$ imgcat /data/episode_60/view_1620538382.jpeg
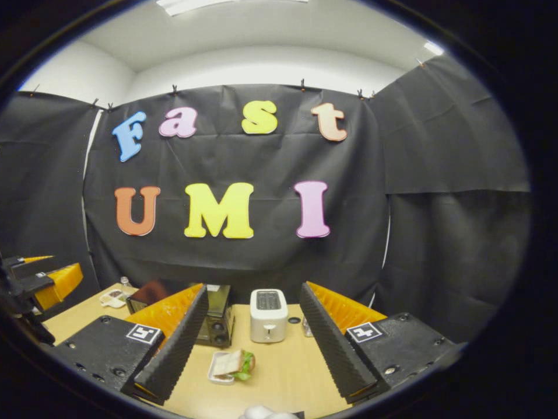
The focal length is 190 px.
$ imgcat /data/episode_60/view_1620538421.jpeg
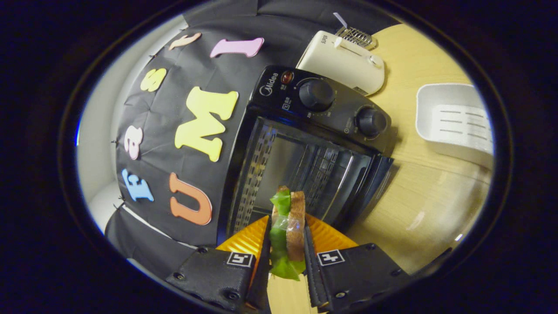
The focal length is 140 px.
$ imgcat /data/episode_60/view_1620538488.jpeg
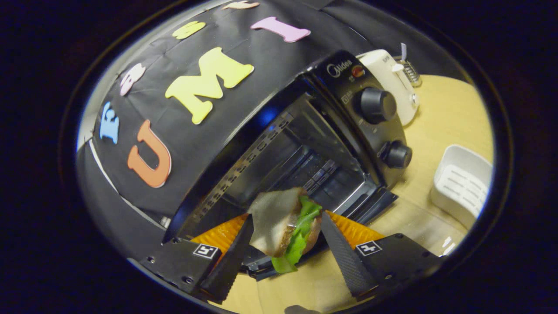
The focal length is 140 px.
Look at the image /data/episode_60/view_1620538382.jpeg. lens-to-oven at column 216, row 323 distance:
418 mm
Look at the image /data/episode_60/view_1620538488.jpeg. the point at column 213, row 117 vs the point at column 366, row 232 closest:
The point at column 366, row 232
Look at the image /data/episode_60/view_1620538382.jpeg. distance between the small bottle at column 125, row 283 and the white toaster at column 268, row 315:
554 mm
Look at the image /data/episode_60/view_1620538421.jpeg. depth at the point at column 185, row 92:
510 mm
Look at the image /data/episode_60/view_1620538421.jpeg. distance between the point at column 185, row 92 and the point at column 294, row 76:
717 mm
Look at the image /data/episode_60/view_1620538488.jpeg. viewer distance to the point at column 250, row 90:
460 mm
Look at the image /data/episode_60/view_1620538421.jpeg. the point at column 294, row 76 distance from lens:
104 mm
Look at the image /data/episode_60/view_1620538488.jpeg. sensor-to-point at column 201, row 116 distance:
465 mm
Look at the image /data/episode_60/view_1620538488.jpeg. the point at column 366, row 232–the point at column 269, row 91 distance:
537 mm
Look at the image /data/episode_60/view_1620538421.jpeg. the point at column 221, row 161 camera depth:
589 mm
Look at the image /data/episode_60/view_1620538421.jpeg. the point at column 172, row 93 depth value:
502 mm
